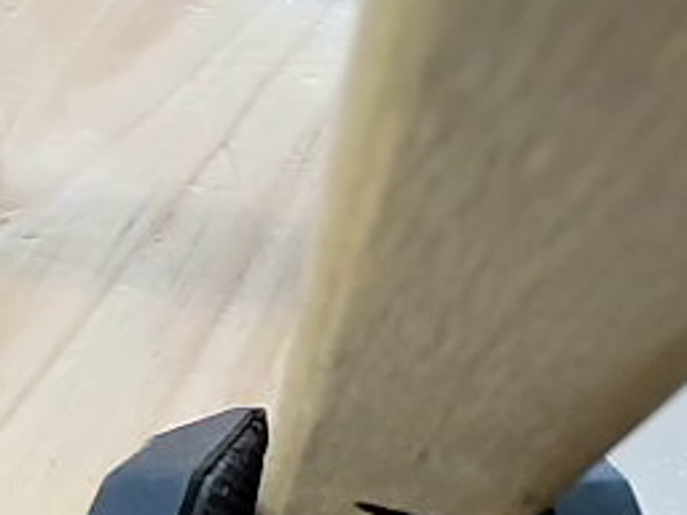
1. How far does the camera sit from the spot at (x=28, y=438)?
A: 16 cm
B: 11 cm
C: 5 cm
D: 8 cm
B
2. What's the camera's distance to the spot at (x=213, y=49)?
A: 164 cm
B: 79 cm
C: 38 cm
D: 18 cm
D
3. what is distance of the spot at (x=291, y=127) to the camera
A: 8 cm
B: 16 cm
B
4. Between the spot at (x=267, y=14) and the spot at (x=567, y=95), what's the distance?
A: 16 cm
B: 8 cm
A
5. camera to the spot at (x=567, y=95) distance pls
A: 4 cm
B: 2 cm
A
